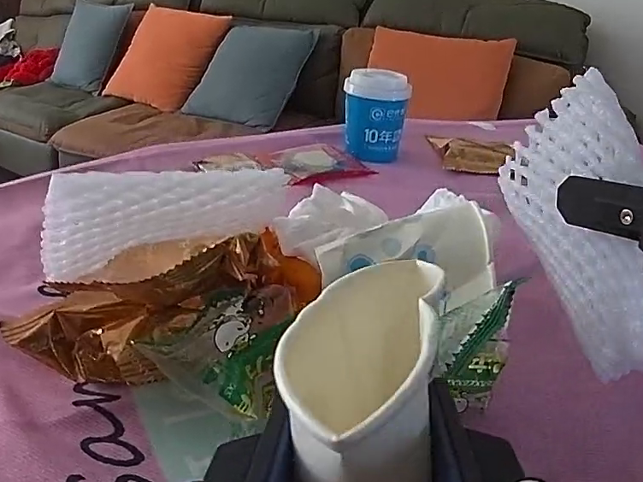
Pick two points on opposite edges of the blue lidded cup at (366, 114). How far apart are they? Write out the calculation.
Physical span ≈ 5.2 cm
Endpoints: (343, 110), (405, 121)
Apparent span = √((405 − 343)² + (121 − 110)²) = 63 px
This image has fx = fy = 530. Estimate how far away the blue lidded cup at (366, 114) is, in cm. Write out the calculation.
Depth = focal length × physical span ÷ apparent span = 530 × 5.2 ÷ 63 = 43.7 cm
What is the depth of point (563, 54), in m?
1.374
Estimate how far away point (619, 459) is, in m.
0.184
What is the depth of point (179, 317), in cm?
16.2
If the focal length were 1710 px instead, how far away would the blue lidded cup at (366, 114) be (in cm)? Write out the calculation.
Depth = focal length × physical span ÷ apparent span = 1710 × 5.2 ÷ 63 = 141.1 cm
